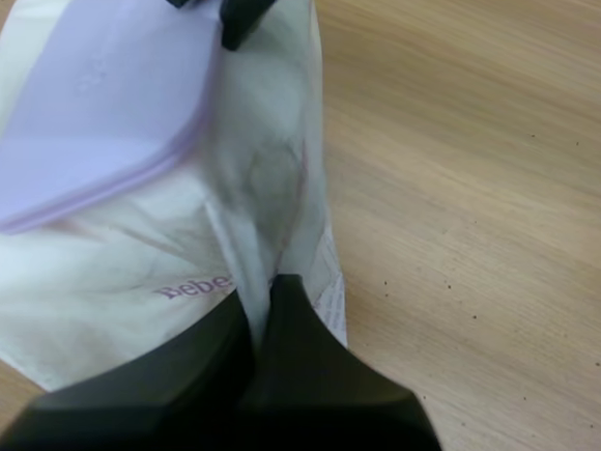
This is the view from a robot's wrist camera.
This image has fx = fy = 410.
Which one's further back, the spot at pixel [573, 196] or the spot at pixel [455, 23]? The spot at pixel [455, 23].
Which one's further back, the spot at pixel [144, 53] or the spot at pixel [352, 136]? The spot at pixel [352, 136].
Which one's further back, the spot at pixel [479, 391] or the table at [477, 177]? The table at [477, 177].
